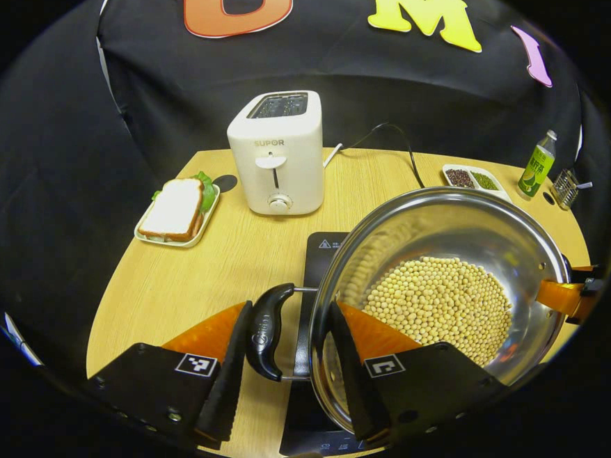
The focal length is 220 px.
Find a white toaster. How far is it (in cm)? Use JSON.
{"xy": [273, 131], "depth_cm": 24.0}
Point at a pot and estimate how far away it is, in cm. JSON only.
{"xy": [440, 222], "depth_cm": 19.1}
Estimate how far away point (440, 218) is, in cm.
18.8
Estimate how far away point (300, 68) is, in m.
0.41
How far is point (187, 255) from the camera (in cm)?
29.5
